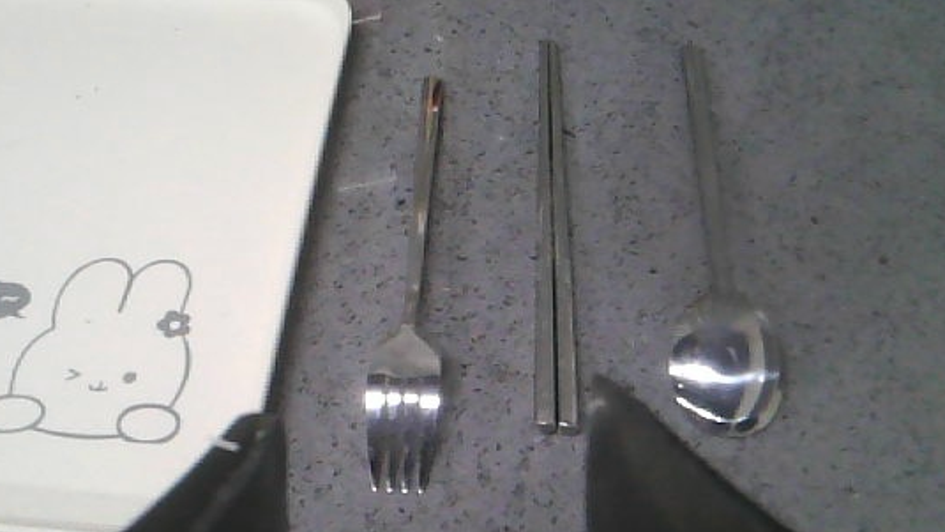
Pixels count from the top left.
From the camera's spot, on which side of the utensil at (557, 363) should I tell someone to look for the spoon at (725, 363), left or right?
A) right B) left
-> A
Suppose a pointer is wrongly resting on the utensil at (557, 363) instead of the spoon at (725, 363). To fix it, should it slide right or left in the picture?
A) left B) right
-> B
